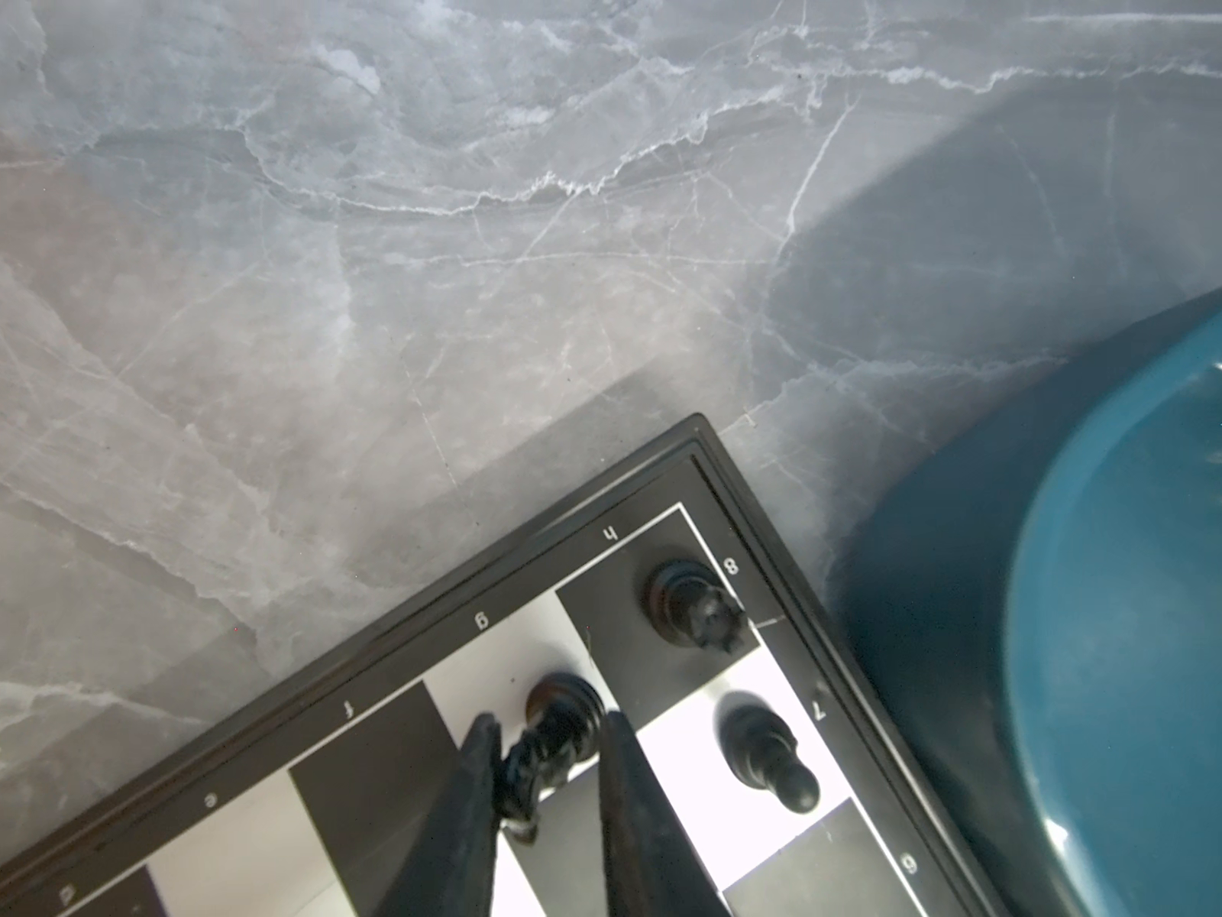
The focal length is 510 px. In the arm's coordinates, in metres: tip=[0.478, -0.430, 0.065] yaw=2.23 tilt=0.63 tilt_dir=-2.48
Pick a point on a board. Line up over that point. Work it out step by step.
Board: pixel (266, 826)
Going straight down, the gripper lands at: (548, 739)
Error right in the image ≈ -0.063 m
Error up in the image ≈ -0.024 m
Image right, in the arm's axes = (cos(yaw), sin(yaw)) = (cos(2.23), sin(2.23)) = (-0.612, 0.790)
Image up, in the arm's axes = (-sin(yaw), cos(yaw)) = (-0.790, -0.612)
Move = error right * image right + error up * image up = -0.063 * (-0.612, 0.790) + (-0.024) * (-0.790, -0.612) = (0.058, -0.035) m
Goal = tip + move = (0.478, -0.430) + (0.058, -0.035) = (0.536, -0.465) m
Distance to move = sqrt(0.058^2 + (-0.035)^2) = 0.068 m
Lined up before the move (within 0.02 m)? 0.068 >= 0.02, so no
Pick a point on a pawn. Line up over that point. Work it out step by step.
Pawn: pixel (760, 746)
Going straight down, the gripper lands at: (548, 739)
Error right in the image ≈ 0.045 m
Error up in the image ≈ -0.004 m
Image right, in the arm's axes = (cos(yaw), sin(yaw)) = (cos(2.23), sin(2.23)) = (-0.612, 0.790)
Image up, in the arm's axes = (-sin(yaw), cos(yaw)) = (-0.790, -0.612)
Move = error right * image right + error up * image up = 0.045 * (-0.612, 0.790) + (-0.004) * (-0.790, -0.612) = (-0.024, 0.038) m
Goal = tip + move = (0.478, -0.430) + (-0.024, 0.038) = (0.454, -0.392) m
Distance to move = sqrt((-0.024)^2 + 0.038^2) = 0.045 m
Lined up before the move (within 0.02 m)? 0.045 >= 0.02, so no
